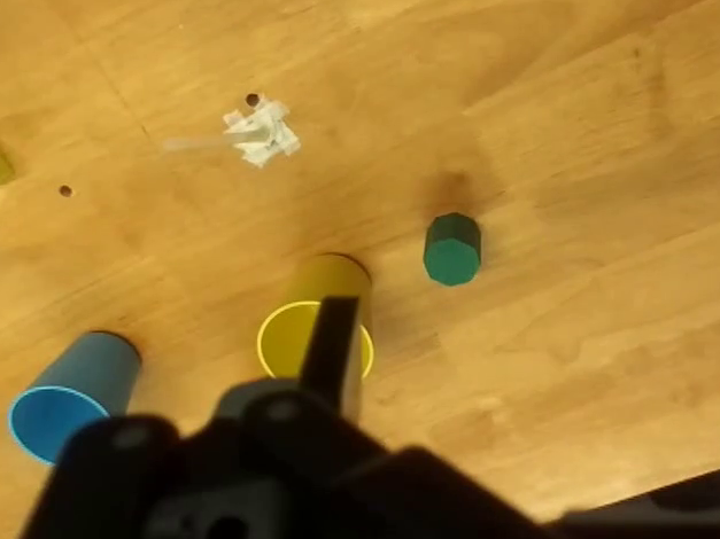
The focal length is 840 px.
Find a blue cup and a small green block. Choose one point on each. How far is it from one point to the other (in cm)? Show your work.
Blue cup: at (98, 390), depth ~ 60.0 cm
Small green block: at (455, 247), depth ~ 56.5 cm
Difference across the image ~ 27.3 cm
Depth difference = 60.0 - 56.5 = 3.5 cm
Distance = sqrt(difference across the image**2 + depth difference**2) = sqrt(27.3**2 + 3.5**2) = 27.5 cm
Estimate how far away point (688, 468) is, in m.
0.699
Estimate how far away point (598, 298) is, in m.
0.624
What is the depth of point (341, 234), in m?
0.610
